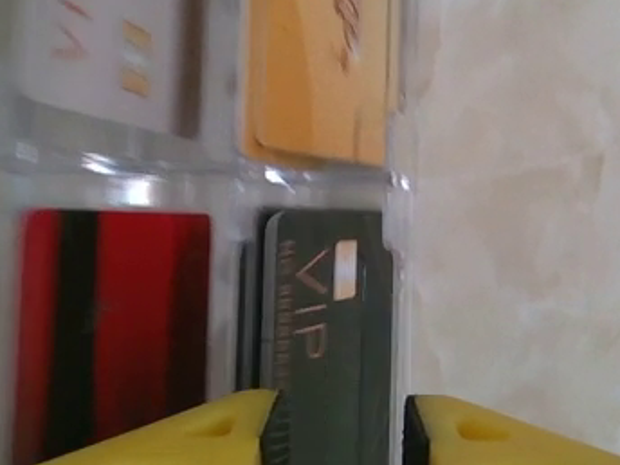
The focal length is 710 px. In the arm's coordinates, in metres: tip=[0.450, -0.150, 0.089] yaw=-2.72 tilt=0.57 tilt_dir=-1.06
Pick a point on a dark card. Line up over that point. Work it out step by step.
Dark card: at (328, 291)
Spot straight below the gripper: (359, 373)
Offset right in the image ≈ -0.006 m
Offset up in the image ≈ 0.017 m
Image right, in the arm's axes = (cos(yaw), sin(yaw)) = (cos(-2.72), sin(-2.72)) = (-0.912, -0.409)
Image up, in the arm's axes = (-sin(yaw), cos(yaw)) = (0.409, -0.912)
Move = offset right * image right + offset up * image up = -0.006 * (-0.912, -0.409) + 0.017 * (0.409, -0.912) = (0.012, -0.013) m
New position = tip + move = (0.450, -0.150) + (0.012, -0.013) = (0.462, -0.163) m
Distance to move = sqrt(0.012^2 + (-0.013)^2) = 0.018 m
Lined up to begin with (within 0.02 m)? 0.018 < 0.02, so yes
